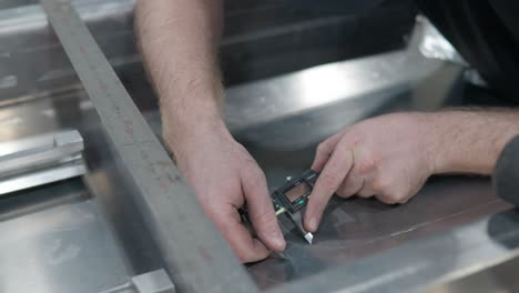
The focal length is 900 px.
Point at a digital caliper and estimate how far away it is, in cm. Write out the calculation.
Pixel: (292, 201)
Edges: (250, 221), (314, 171)
Apparent size = √((314 - 250)² + (221 - 171)²) = 81 px
Physical size ≈ 8.2 cm
Distance from the camera = focal length · physical size / apparent size = 900 · 8.2 / 81 = 91.1 cm
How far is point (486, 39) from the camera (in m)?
1.093
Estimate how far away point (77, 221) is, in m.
0.899
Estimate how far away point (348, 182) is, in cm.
93.7
